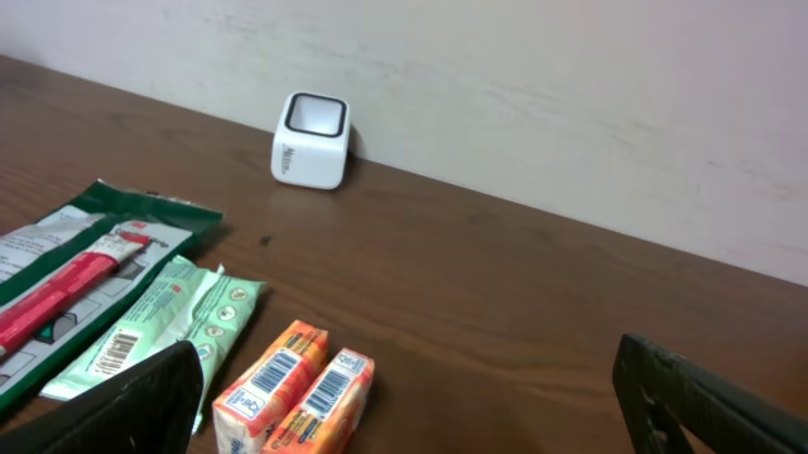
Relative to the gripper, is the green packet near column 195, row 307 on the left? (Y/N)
Y.
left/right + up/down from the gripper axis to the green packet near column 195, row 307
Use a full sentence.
The sideways and vertical offset from the gripper's axis to the green packet near column 195, row 307 is 14.4 cm left and 9.9 cm down.
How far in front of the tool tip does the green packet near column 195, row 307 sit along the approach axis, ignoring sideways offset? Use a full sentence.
Along the gripper's pointing direction, the green packet near column 195, row 307 lies ahead of the fingertips by 16.2 cm.
